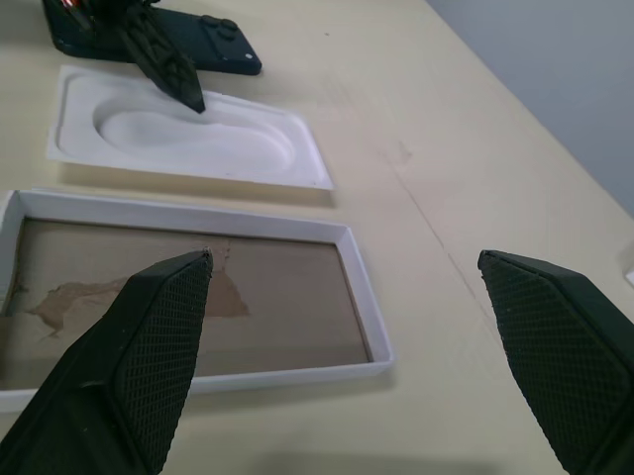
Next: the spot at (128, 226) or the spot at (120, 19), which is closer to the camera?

The spot at (128, 226).

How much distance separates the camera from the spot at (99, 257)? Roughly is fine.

Approx. 20 centimeters.

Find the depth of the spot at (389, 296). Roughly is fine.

Approx. 26 centimeters.

